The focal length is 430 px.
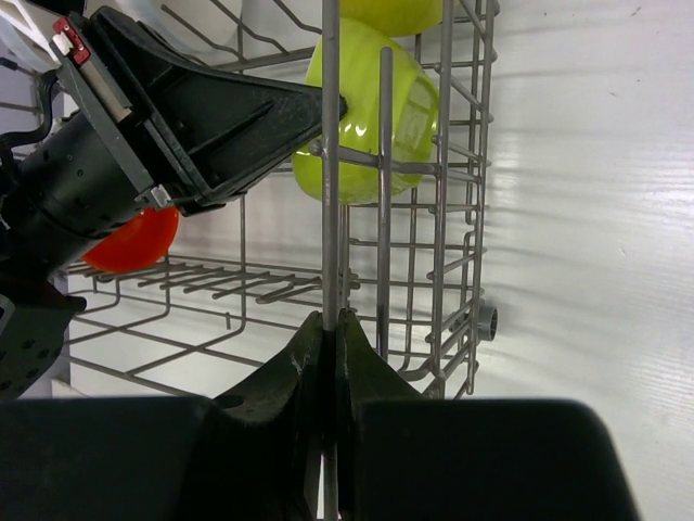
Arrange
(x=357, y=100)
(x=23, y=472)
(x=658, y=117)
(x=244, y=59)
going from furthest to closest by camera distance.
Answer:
(x=244, y=59), (x=658, y=117), (x=357, y=100), (x=23, y=472)

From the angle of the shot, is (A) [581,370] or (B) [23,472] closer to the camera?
(B) [23,472]

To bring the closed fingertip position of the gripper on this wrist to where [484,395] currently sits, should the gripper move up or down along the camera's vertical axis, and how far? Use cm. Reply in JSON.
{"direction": "down", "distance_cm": 8.8}

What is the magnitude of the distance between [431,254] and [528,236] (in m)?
0.07

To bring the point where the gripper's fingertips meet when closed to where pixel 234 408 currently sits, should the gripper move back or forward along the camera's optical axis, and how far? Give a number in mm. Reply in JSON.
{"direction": "back", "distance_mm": 82}

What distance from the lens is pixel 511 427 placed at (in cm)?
3.2

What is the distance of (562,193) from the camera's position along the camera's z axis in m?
0.30

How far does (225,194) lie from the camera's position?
213 mm

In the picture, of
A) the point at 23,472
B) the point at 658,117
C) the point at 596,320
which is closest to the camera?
the point at 23,472

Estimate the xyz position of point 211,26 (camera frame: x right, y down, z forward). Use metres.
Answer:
(-0.118, -0.204, 0.366)

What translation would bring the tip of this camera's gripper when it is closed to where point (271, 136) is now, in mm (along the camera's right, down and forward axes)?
(-33, -82, 61)

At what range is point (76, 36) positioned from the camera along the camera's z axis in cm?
18.4

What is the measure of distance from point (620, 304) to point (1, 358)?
1.252ft

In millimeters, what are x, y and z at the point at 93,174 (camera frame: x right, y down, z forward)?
(-123, -43, 205)

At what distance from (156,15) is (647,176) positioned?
1.147 ft

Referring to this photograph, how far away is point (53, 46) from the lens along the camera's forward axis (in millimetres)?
185

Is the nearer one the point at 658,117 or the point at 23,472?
the point at 23,472

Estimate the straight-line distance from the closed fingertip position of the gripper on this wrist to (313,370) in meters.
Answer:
0.06

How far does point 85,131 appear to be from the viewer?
198mm

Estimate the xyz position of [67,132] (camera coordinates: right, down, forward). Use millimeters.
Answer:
(-134, -62, 202)

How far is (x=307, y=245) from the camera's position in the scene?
386 mm

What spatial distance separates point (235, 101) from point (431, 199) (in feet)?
0.57

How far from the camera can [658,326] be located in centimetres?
28.6

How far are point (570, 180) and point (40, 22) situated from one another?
0.32 m

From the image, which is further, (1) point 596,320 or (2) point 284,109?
(1) point 596,320

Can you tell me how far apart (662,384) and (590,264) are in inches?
3.69

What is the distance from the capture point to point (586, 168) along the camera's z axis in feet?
0.96
